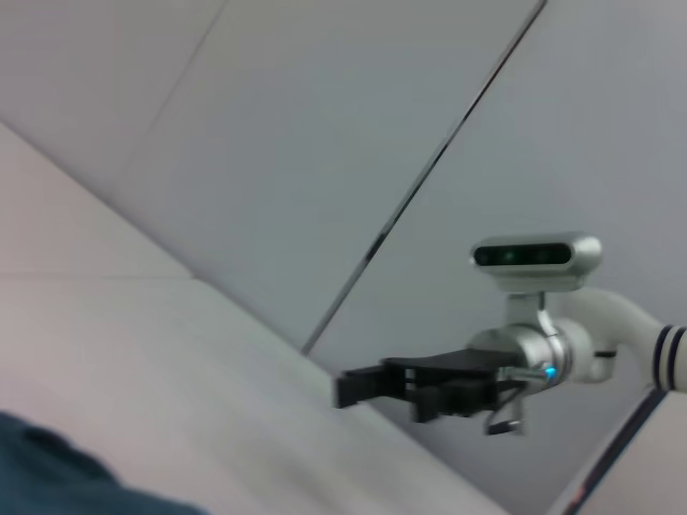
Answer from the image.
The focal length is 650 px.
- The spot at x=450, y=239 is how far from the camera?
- Approximately 88.1 centimeters.
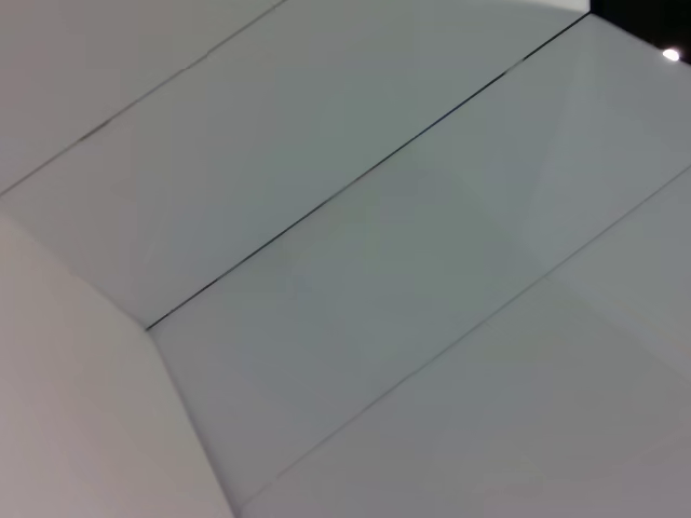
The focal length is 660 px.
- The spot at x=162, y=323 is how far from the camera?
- Approximately 119.3 centimeters.
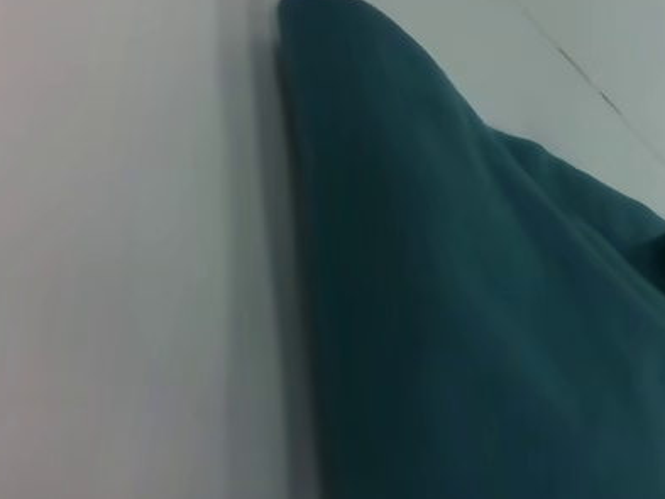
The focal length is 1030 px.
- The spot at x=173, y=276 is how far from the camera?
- Approximately 21.2 centimeters.
